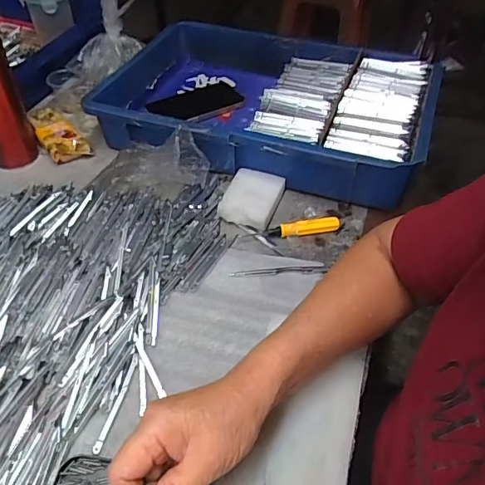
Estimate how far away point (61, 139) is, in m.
0.64
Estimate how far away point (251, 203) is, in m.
0.55
